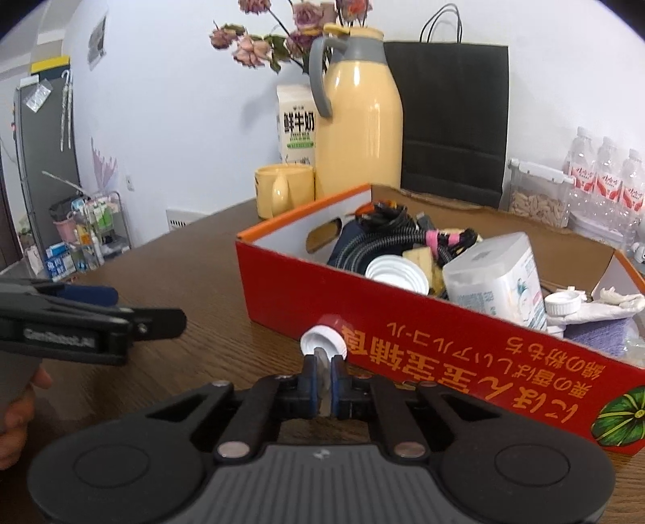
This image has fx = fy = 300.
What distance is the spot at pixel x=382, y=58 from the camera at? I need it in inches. 13.6 in
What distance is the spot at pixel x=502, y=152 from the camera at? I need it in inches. 15.2 in
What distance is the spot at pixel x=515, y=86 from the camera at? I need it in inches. 15.2 in
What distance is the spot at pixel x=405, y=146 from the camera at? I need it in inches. 19.0 in
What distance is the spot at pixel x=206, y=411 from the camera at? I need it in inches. 2.7 in
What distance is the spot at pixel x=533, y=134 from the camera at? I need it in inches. 16.3 in
